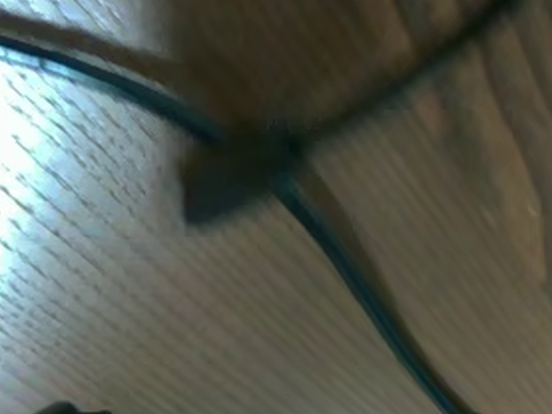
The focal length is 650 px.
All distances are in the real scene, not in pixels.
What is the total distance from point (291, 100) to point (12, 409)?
0.349 feet

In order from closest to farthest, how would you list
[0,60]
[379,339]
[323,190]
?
[0,60], [323,190], [379,339]

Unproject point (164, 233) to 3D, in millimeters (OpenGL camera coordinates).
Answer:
(-25, -6, -156)

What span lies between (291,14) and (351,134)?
0.100 ft

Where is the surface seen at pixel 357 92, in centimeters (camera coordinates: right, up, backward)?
(1.9, 2.6, -14.5)

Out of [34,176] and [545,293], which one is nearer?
[34,176]

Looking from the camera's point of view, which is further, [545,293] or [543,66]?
[545,293]

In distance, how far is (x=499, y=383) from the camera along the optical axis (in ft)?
0.65

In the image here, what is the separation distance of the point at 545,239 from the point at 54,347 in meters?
0.13

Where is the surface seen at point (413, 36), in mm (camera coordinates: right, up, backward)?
(30, 38, -140)

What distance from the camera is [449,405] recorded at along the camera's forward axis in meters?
0.20

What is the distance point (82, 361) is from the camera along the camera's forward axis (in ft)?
0.56

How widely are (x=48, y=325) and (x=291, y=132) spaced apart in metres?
0.07

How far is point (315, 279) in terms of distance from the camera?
0.17 metres

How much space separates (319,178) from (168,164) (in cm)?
3.4

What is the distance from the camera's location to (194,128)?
145 millimetres

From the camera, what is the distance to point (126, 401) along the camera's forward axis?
0.18 meters

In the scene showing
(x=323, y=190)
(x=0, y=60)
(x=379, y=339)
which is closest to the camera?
(x=0, y=60)

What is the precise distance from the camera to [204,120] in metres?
0.14

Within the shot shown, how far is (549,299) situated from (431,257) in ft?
0.14

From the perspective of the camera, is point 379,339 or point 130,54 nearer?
point 130,54

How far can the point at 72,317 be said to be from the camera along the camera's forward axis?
16.5 centimetres

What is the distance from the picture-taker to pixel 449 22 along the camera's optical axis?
0.14 metres
